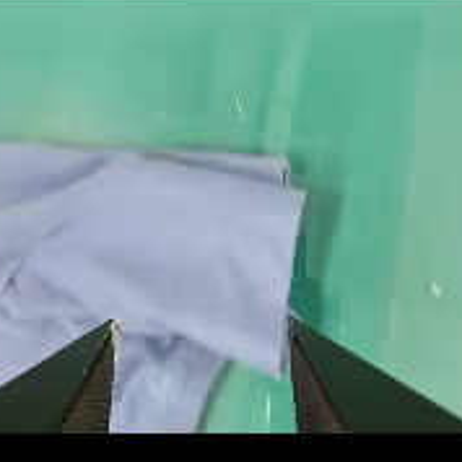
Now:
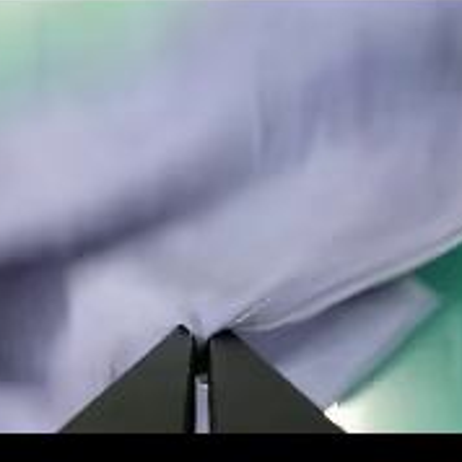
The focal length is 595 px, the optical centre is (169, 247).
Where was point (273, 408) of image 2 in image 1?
on the gripper
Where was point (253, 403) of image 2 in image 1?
on the gripper
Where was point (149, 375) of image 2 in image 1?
on the gripper
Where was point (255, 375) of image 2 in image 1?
on the gripper
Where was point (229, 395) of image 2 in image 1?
on the gripper
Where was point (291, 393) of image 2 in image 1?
on the gripper
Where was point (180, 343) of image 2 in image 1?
on the gripper
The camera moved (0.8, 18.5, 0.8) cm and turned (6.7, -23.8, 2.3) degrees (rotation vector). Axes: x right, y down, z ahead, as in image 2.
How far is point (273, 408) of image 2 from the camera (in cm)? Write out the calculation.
In image 1: it moves with the camera, so can't triangulate
Depth by eye ≈ 11.2 cm
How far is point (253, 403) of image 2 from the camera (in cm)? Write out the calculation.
In image 1: it moves with the camera, so can't triangulate
Depth by eye ≈ 11.5 cm
